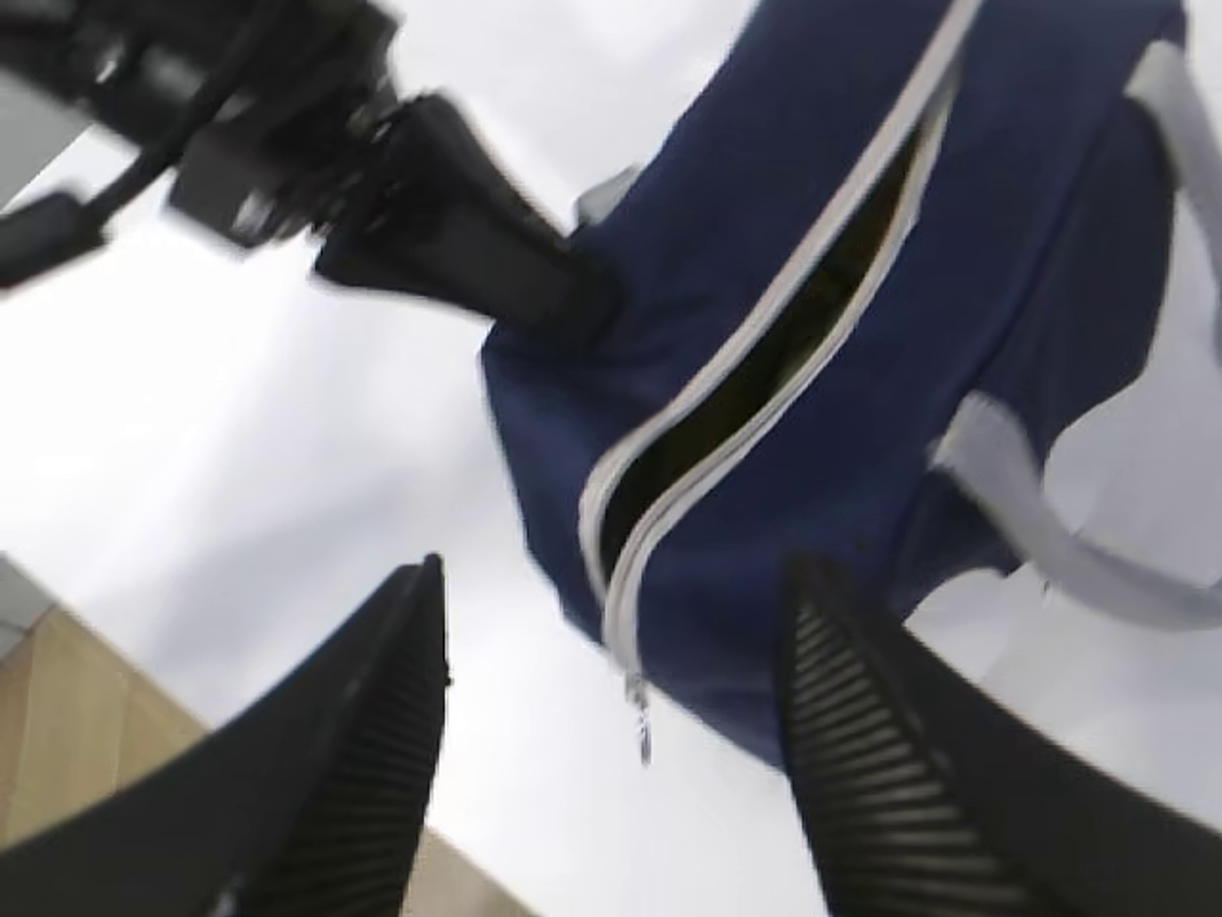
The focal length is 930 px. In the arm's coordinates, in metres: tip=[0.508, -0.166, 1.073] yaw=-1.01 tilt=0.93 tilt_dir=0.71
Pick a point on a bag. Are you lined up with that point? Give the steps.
Bag: at (802, 383)
Going straight down, the gripper lands at: (743, 820)
Offset right in the image ≈ 0.033 m
Offset up in the image ≈ 0.077 m
Image right, in the arm's axes = (cos(yaw), sin(yaw)) = (cos(-1.01), sin(-1.01)) = (0.532, -0.847)
Image up, in the arm's axes = (-sin(yaw), cos(yaw)) = (0.847, 0.532)
Move = offset right × image right + offset up × image up = 0.033 × (0.532, -0.847) + 0.077 × (0.847, 0.532) = (0.083, 0.013) m
New position = tip + move = (0.508, -0.166) + (0.083, 0.013) = (0.591, -0.153) m
Distance to move = √(0.083² + 0.013²) = 0.084 m
Lined up (within 0.02 m)? 0.084 ≥ 0.02, so no
